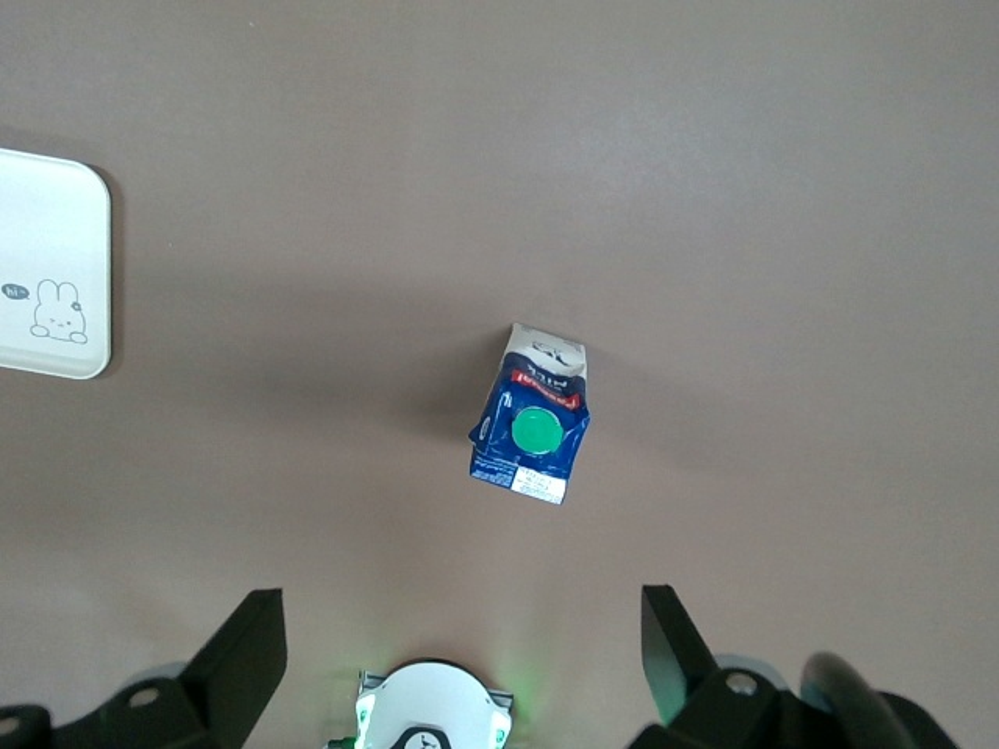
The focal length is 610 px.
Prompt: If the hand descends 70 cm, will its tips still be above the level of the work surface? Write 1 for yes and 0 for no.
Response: 0

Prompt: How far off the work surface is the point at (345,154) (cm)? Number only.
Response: 0.0

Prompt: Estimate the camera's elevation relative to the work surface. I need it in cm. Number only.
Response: 59.9

